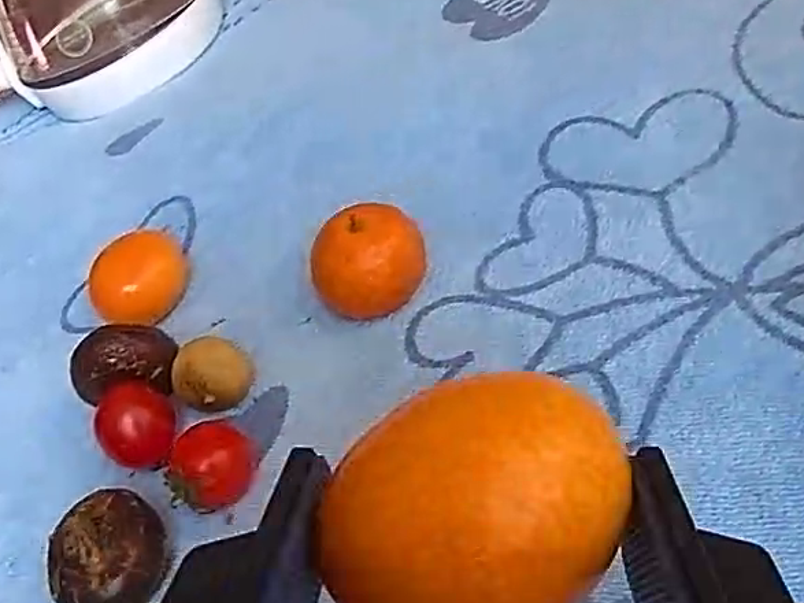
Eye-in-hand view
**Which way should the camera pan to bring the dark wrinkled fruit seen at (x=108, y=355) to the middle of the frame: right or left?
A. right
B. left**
B. left

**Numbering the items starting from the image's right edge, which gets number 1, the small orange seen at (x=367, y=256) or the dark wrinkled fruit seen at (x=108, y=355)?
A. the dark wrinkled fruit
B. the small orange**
B. the small orange

